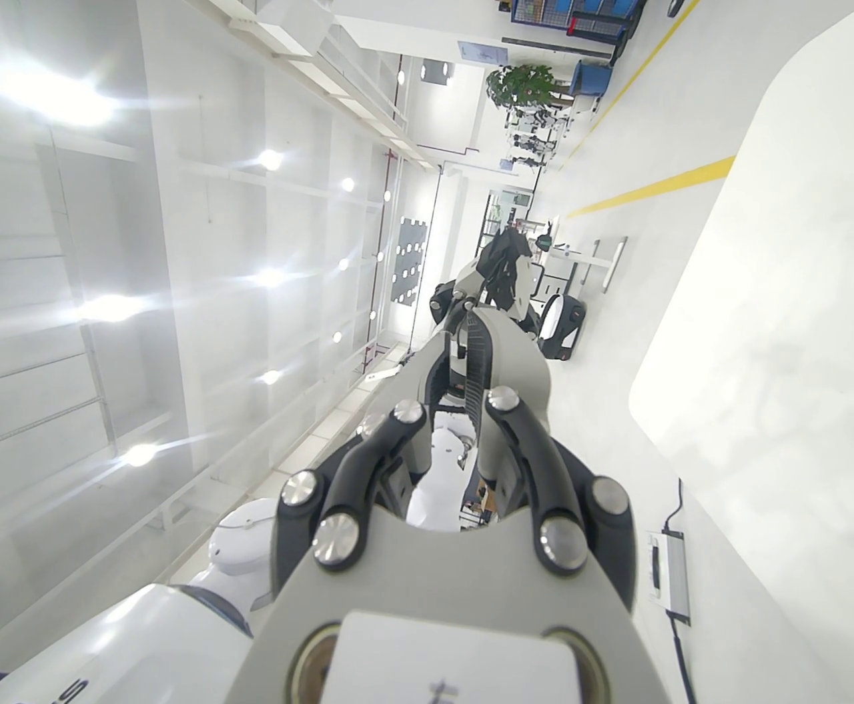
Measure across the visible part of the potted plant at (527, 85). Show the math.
Real size ≈ 106.5 cm
Endpoints: (486, 87), (555, 84)
Apparent size = √((555 - 486)² + (87 - 84)²) = 69 px
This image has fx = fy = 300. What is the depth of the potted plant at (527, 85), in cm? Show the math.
Distance from the camera = focal length × real size / apparent size = 300 × 106.5 / 69 = 463.0 cm
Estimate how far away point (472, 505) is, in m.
5.03
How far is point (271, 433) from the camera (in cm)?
644.3
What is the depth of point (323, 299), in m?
7.12
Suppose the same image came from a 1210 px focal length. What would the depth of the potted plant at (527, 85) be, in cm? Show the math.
Distance from the camera = focal length × real size / apparent size = 1210 × 106.5 / 69 = 1867.6 cm
